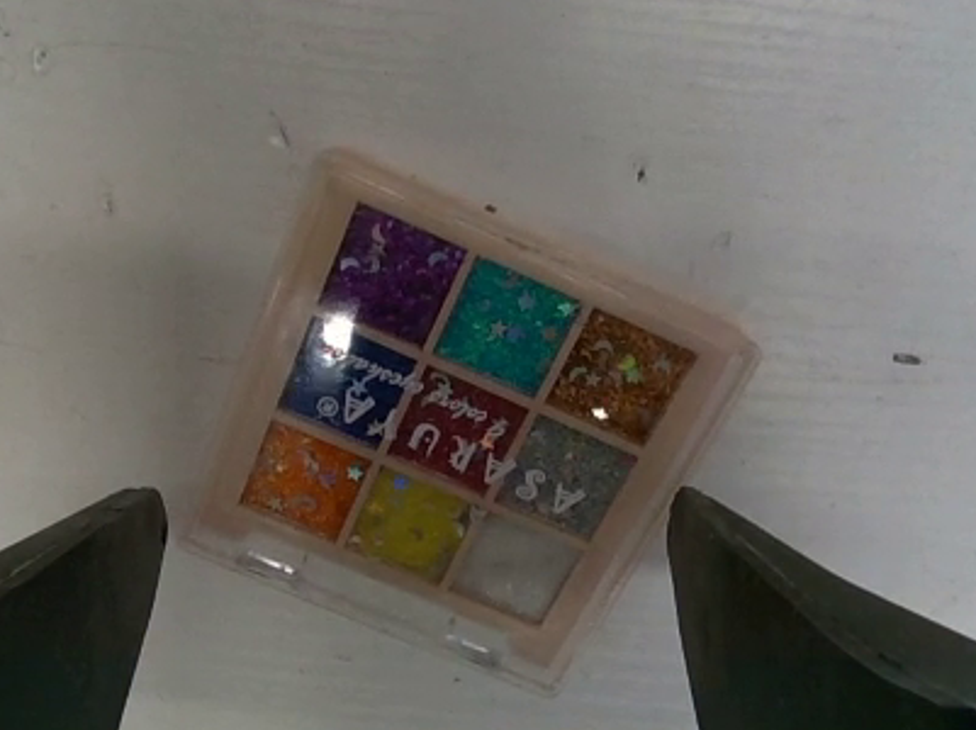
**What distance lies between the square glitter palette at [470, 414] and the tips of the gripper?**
The straight-line distance between the gripper tips and the square glitter palette at [470, 414] is 2.0 centimeters.

